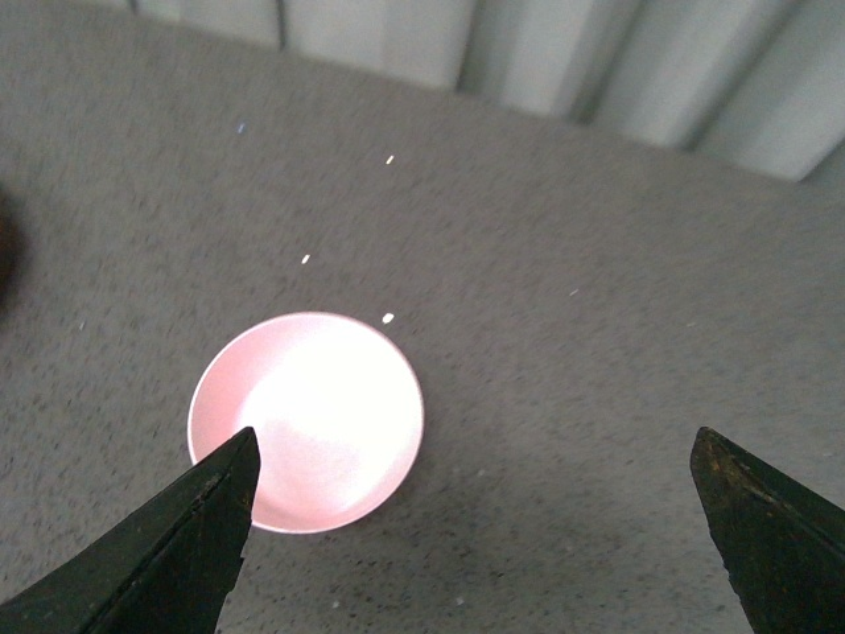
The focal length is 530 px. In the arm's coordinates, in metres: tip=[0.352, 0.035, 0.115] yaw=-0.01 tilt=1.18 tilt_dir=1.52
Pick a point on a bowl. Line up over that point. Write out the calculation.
Bowl: pixel (326, 392)
Going straight down, the gripper lands at: (387, 617)
Offset right in the image ≈ -0.046 m
Offset up in the image ≈ 0.123 m
Image right, in the arm's axes = (cos(yaw), sin(yaw)) = (cos(-0.01), sin(-0.01)) = (1.000, -0.010)
Image up, in the arm's axes = (-sin(yaw), cos(yaw)) = (0.010, 1.000)
Move = offset right · image right + offset up · image up = -0.046 · (1.000, -0.010) + 0.123 · (0.010, 1.000) = (-0.045, 0.123) m
Target = tip + move = (0.352, 0.035) + (-0.045, 0.123) = (0.307, 0.158) m
Length of the move = √((-0.045)² + 0.123²) = 0.131 m
Lined up before the move (within 0.02 m)? 0.131 ≥ 0.02, so no
